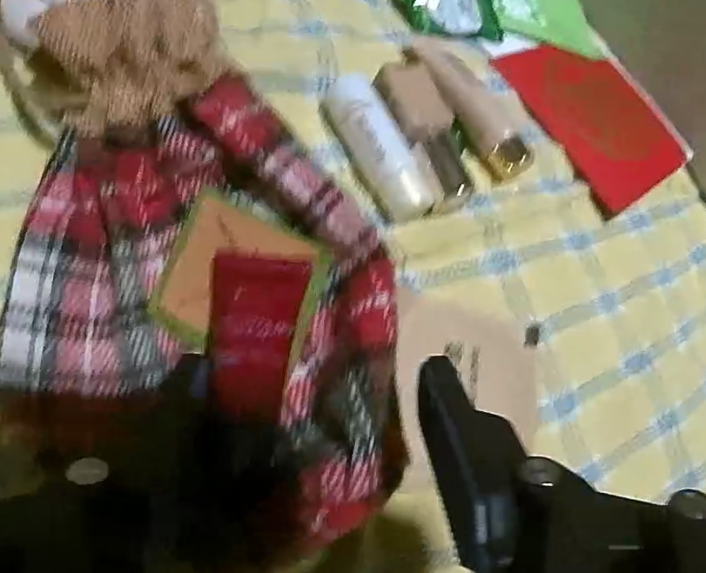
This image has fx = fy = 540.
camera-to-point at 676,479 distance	7.3 in.
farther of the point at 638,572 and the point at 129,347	The point at 129,347.
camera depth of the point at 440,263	7.4 in.
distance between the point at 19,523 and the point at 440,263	6.1 in.
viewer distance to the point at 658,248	9.3 in.
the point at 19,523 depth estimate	2.5 in.
